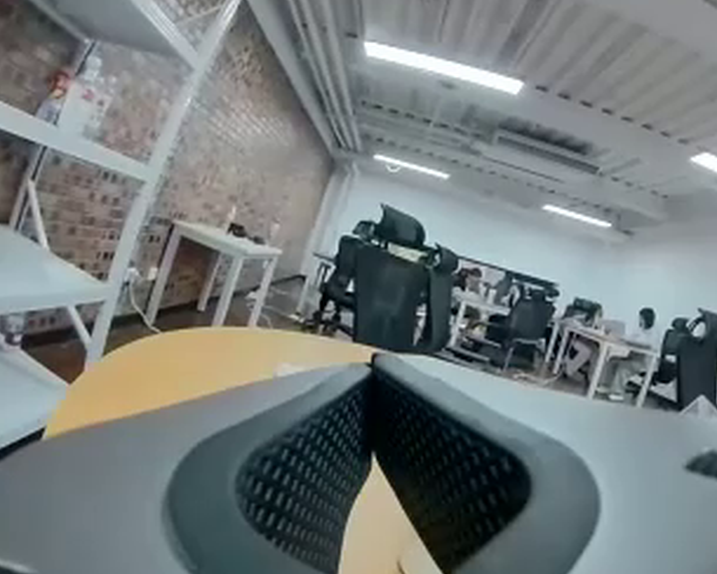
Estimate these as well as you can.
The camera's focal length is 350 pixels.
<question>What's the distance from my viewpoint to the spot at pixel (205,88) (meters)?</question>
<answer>About 1.805 m</answer>
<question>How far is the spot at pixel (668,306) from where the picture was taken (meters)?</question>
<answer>About 3.440 m</answer>
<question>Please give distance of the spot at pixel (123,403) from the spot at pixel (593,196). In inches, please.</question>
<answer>About 190.6 in</answer>
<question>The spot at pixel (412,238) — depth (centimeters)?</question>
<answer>About 163.3 cm</answer>
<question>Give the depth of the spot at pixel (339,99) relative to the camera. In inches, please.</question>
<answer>About 136.8 in</answer>
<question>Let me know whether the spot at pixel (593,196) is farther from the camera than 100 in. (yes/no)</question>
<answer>Yes</answer>
